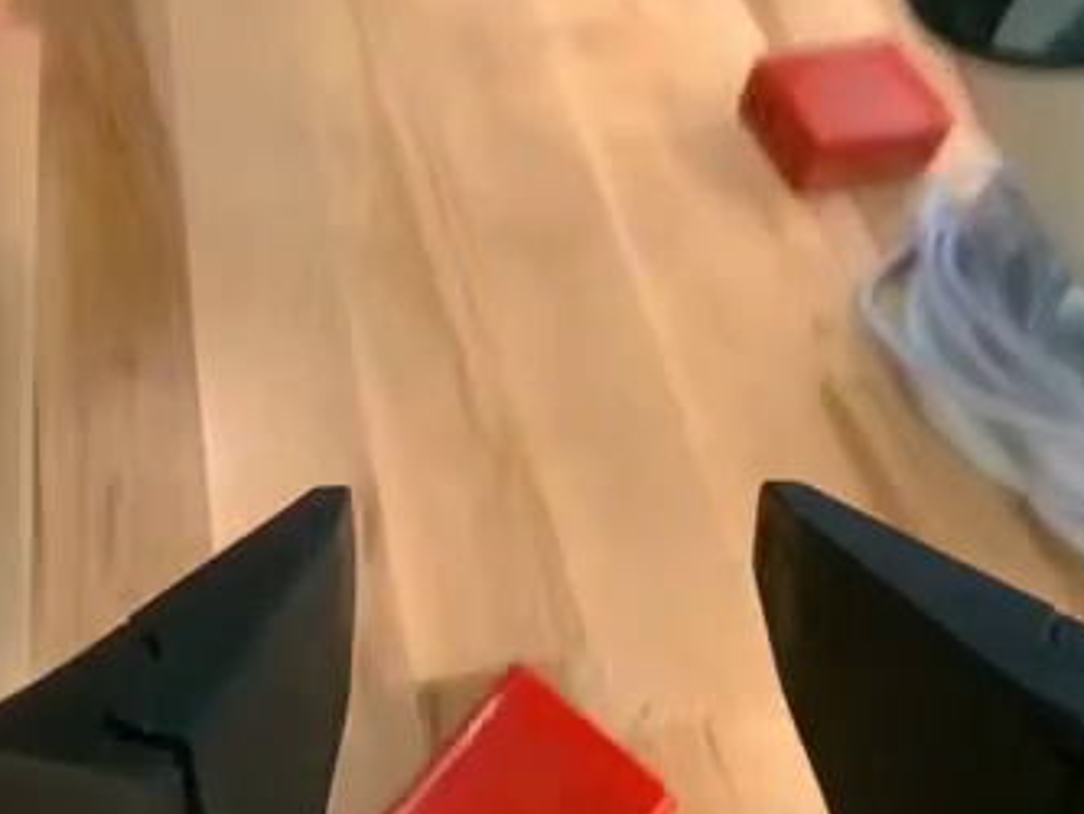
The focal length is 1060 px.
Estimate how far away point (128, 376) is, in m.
0.286
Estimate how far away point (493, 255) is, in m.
0.326
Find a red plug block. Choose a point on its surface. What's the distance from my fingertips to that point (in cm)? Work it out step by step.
Where the fingertips would meet: at (579, 522), depth ≈ 10.9 cm
Red plug block: at (841, 112), depth ≈ 34.7 cm
Ahead = object depth - fingertip depth = 34.7 - 10.9 = 23.8 cm
Right of the fingertips ≈ 10.9 cm
Down from the fingertips ≈ -9.4 cm
Total distance = √(ahead² + right² + down²) = √(23.8² + 10.9² + (-9.4)²) = 27.8 cm
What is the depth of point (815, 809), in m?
0.243
